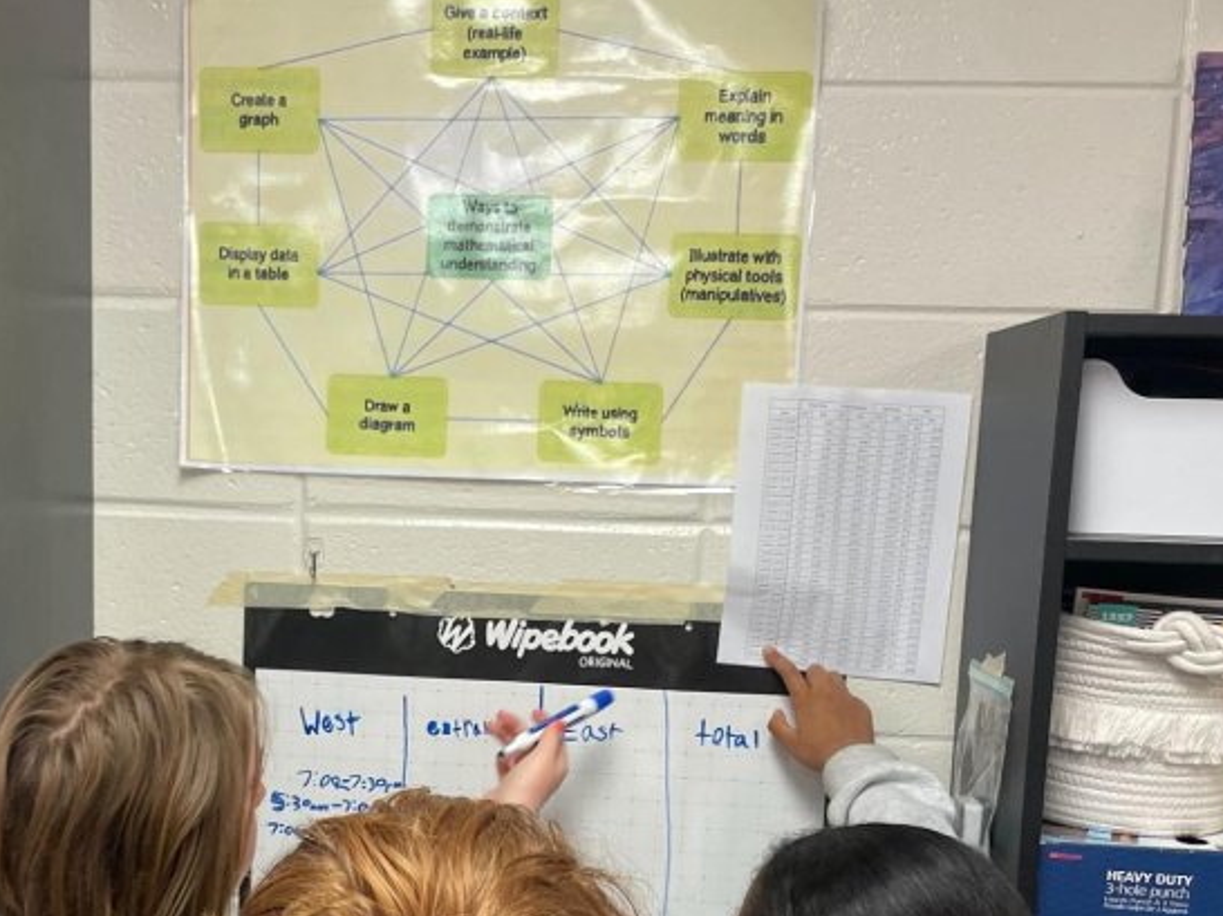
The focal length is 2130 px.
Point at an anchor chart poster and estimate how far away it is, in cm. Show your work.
Pixel: (493, 220)
Edges: (191, 256), (809, 178)
Span in the image = sqrt((809 - 191)^2 + (256 - 178)^2) = 623 px
Actual span ≈ 56.6 cm
Distance from the camera = focal length * actual span / span in the image = 2130 * 56.6 / 623 = 193.5 cm
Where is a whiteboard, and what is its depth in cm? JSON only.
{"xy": [639, 823], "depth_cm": 193.3}
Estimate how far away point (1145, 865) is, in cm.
168.1
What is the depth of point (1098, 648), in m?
1.69
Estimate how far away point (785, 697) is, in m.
1.92
